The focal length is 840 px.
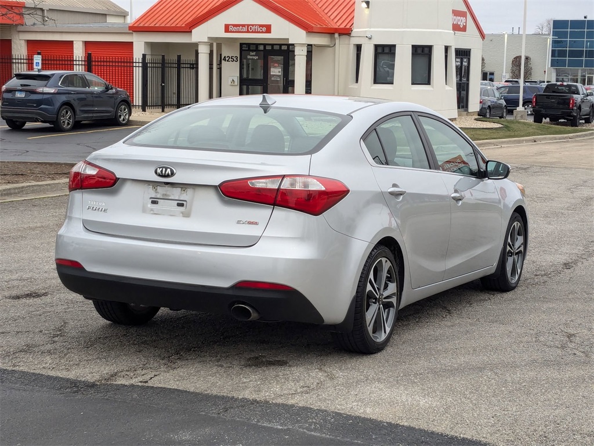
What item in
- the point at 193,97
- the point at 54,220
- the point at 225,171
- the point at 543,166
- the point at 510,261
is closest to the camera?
the point at 225,171

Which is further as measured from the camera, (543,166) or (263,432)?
(543,166)

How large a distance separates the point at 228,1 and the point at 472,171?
91.9 feet

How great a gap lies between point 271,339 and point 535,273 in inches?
135

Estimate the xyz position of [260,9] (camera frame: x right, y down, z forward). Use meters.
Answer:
(-1.45, -8.41, 33.06)

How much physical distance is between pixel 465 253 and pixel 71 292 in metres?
3.11

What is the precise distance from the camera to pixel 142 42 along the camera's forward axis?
35.6 m

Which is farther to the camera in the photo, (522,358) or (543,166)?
(543,166)

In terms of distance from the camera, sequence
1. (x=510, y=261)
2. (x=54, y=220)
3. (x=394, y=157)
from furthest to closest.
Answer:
(x=54, y=220) → (x=510, y=261) → (x=394, y=157)

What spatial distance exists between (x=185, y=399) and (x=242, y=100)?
7.61ft

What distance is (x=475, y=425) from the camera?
4125 millimetres

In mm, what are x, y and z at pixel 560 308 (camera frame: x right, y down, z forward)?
(2083, 671, 6625)

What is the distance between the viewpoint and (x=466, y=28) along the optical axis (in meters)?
36.1

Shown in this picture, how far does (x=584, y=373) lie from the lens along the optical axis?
5.00m

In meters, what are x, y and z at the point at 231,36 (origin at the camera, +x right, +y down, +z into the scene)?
(-2.60, -7.42, 33.47)

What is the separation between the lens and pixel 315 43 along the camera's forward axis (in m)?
33.6

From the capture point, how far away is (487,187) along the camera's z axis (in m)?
6.70

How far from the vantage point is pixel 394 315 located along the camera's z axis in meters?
5.43

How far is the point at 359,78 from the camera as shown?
112 ft

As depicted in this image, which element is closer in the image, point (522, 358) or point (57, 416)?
point (57, 416)

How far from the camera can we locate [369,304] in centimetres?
519

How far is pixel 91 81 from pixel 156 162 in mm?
21359

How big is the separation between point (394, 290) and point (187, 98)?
32.3m
